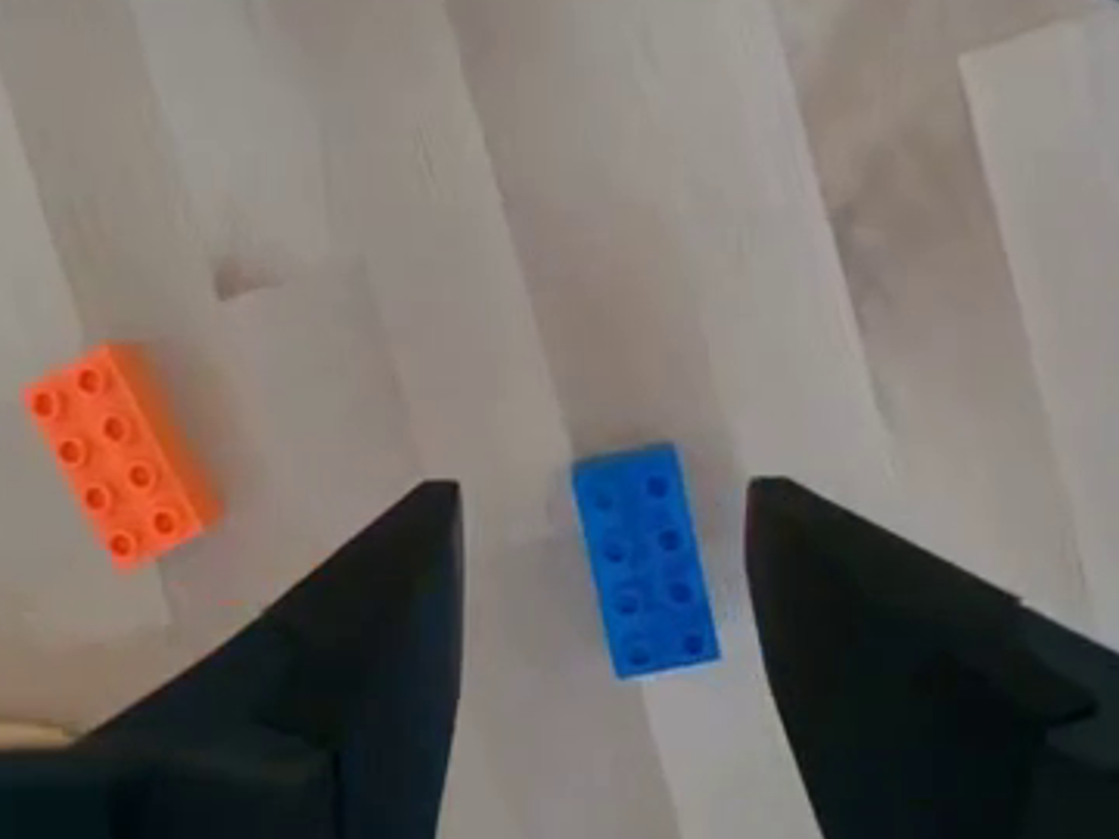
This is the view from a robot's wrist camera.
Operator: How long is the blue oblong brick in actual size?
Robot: Roughly 7 cm.
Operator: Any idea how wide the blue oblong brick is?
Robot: Roughly 3 cm.
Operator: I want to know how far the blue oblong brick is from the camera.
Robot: Roughly 30 cm.
